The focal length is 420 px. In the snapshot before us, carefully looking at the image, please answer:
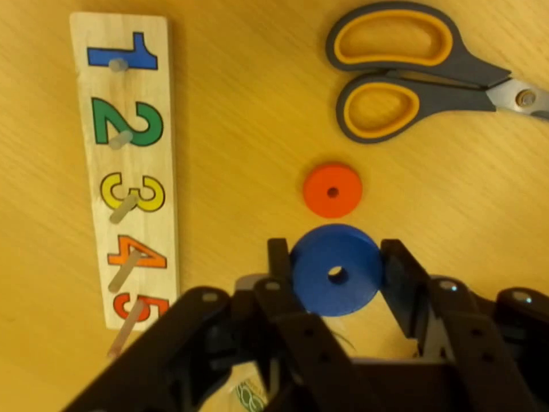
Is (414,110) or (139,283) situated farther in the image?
(139,283)

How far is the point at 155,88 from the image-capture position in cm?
23.7

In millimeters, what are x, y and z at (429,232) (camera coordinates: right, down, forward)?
(105, 18, 288)

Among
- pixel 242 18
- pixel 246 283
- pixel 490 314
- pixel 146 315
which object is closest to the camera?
pixel 490 314

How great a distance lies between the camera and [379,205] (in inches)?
11.01

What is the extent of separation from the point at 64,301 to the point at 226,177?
161 millimetres

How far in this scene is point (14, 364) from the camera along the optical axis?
33.6cm

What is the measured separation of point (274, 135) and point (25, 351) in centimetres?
26.6

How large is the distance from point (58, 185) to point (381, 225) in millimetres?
217

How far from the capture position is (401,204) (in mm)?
279

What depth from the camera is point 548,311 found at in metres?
0.12

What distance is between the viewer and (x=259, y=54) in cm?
24.1

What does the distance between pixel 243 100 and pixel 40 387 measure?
0.30m

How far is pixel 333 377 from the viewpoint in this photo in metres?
0.08

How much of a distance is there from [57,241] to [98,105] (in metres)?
0.11

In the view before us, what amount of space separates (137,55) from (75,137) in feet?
0.23

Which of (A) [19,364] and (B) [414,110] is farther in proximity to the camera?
(A) [19,364]

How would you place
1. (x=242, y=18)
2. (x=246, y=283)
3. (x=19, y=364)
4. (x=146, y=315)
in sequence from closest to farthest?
(x=246, y=283)
(x=242, y=18)
(x=146, y=315)
(x=19, y=364)

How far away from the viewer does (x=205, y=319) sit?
0.354ft

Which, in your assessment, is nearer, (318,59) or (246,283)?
(246,283)

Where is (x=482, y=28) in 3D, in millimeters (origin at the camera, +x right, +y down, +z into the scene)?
(113, -97, 234)

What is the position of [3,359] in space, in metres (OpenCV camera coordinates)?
(-0.221, 0.125, 0.334)

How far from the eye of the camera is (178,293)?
30.1 cm
